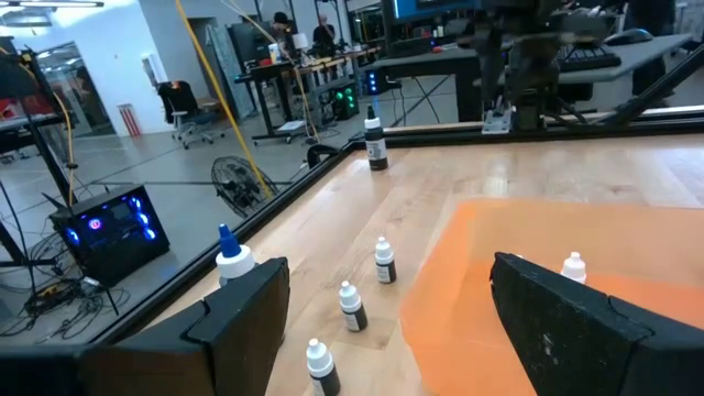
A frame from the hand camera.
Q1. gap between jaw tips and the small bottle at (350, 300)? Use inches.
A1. Approximately 7.9 inches.

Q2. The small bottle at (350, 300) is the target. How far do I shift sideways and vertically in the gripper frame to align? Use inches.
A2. Left: 0.6 inches, down: 4.9 inches.

